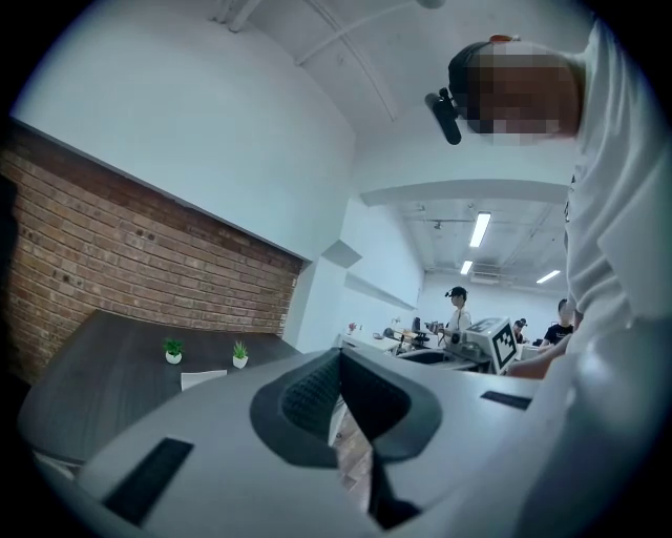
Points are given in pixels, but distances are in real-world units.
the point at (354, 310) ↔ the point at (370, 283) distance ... 0.44 metres.
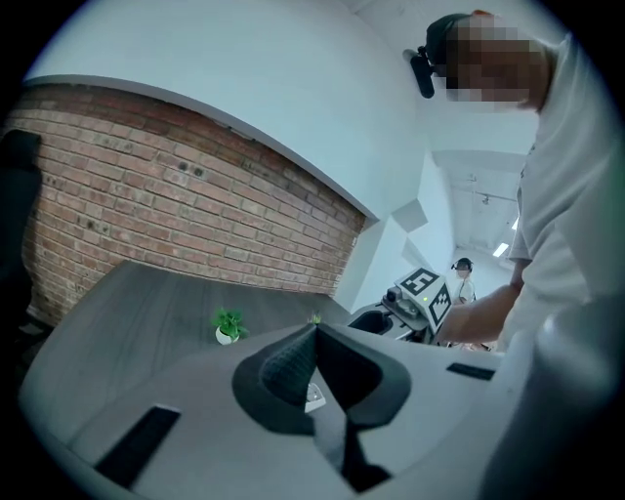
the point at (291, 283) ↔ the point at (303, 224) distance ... 0.37 metres.
